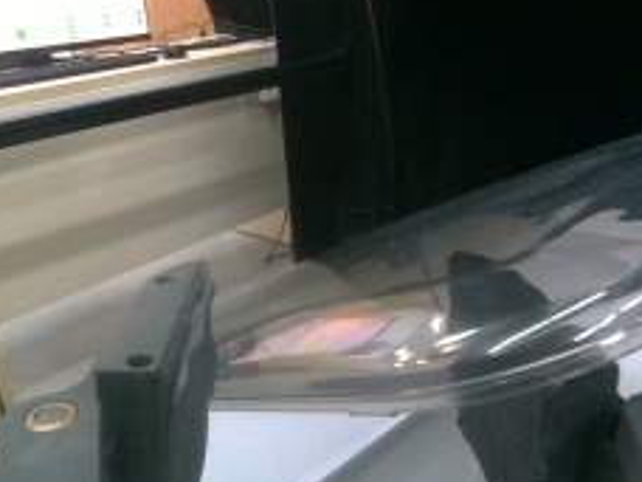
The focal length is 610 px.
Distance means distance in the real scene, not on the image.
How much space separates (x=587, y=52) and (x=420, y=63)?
0.362m

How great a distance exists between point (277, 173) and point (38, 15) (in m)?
0.759

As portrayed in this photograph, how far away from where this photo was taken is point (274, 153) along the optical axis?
1.808m

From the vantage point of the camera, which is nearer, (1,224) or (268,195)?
(1,224)

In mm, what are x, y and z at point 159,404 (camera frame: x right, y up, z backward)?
(-19, -19, -69)

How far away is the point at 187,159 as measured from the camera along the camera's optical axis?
62.73 inches

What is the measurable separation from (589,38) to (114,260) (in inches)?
46.08

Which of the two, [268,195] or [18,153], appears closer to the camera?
[18,153]

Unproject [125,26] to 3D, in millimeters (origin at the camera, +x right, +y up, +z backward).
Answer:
(-542, 589, -1675)

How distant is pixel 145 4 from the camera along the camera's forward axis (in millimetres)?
1701

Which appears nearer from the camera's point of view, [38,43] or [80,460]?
[80,460]

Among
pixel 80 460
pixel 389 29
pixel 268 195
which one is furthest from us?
pixel 268 195

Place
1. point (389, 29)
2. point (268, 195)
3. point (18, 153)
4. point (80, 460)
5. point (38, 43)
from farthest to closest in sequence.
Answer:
point (268, 195) > point (38, 43) > point (389, 29) > point (18, 153) > point (80, 460)

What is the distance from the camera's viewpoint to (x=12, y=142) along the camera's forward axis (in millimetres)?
916

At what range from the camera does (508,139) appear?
146.2cm

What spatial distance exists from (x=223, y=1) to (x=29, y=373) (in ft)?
4.255

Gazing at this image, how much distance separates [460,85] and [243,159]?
2.002 ft

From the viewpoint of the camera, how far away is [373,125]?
147.8 centimetres

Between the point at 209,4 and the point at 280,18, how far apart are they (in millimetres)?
838

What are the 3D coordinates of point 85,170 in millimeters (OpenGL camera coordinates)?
(-552, 165, -1400)

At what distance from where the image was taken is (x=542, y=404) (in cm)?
7.3

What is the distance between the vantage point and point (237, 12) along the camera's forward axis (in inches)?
78.07

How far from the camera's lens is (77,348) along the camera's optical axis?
1646mm
